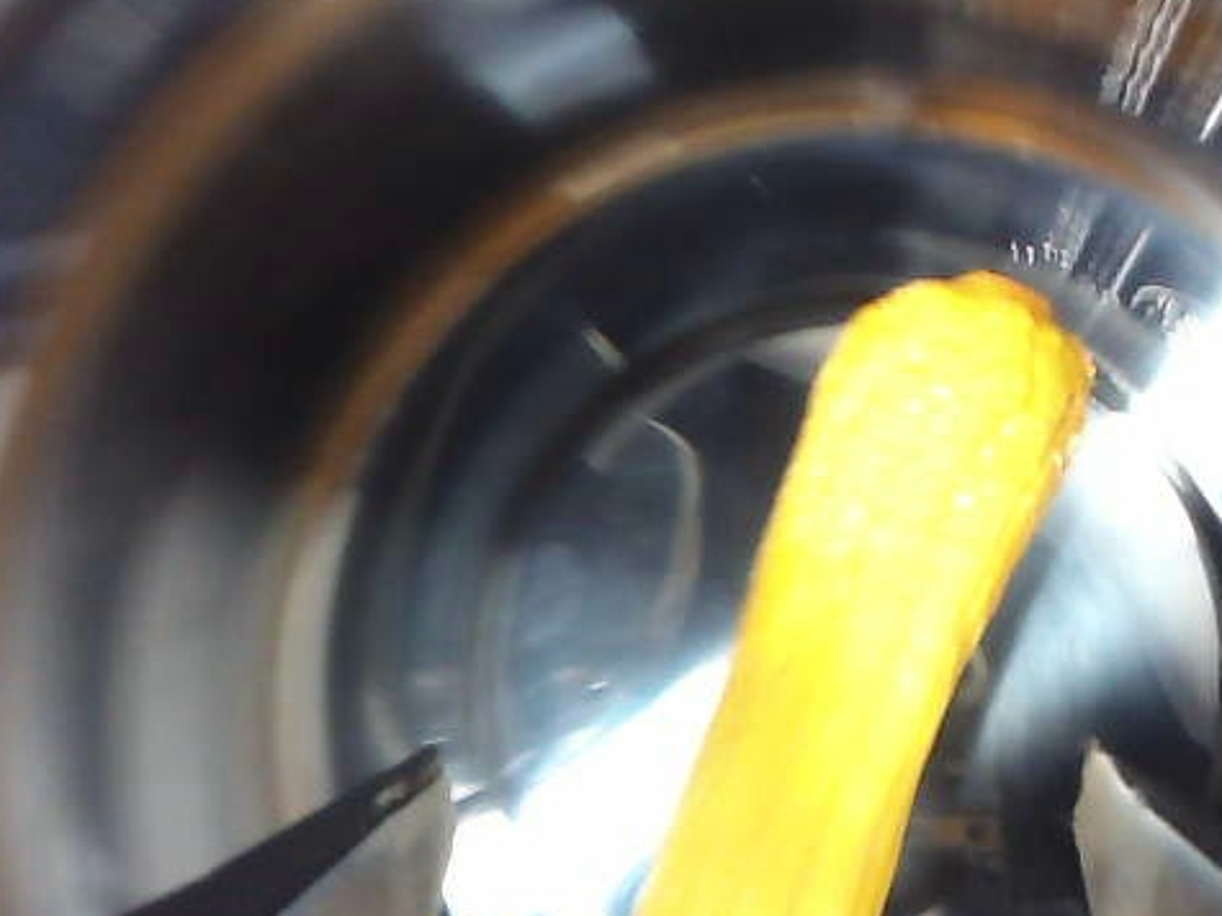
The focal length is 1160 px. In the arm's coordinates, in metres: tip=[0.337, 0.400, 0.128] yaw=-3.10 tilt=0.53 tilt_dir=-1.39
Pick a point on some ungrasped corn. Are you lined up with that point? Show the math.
Ungrasped corn: pixel (860, 688)
Where the gripper would land: (775, 774)
Gap right in the image ≈ 0.011 m
Gap up in the image ≈ 0.011 m
Image right, in the arm's axes = (cos(yaw), sin(yaw)) = (cos(-3.10), sin(-3.10)) = (-0.999, -0.042)
Image up, in the arm's axes = (-sin(yaw), cos(yaw)) = (0.042, -0.999)
Move = gap right · image right + gap up · image up = 0.011 · (-0.999, -0.042) + 0.011 · (0.042, -0.999) = (-0.011, -0.011) m
Goal = tip + move = (0.337, 0.400) + (-0.011, -0.011) = (0.326, 0.389) m
Distance to move = √((-0.011)² + (-0.011)²) = 0.016 m
Lined up (within 0.02 m)? 0.016 < 0.02, so yes
